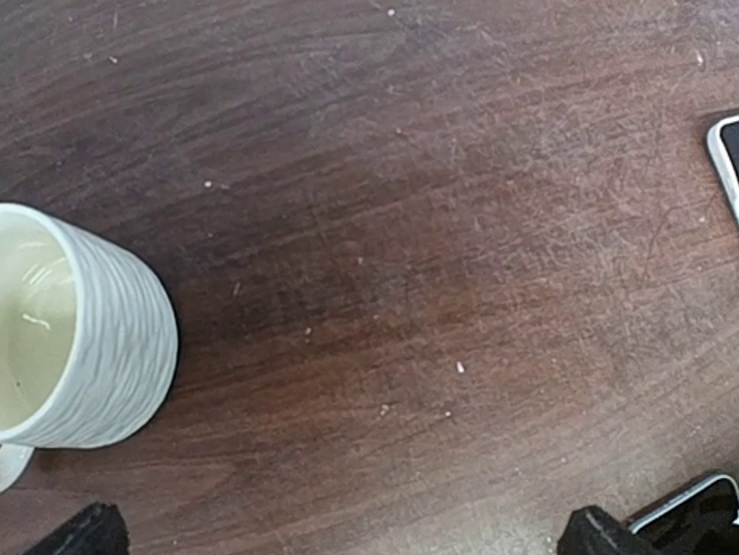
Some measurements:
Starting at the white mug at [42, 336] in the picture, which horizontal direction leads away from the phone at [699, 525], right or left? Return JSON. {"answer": "left"}
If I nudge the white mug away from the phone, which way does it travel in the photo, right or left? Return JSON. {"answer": "left"}
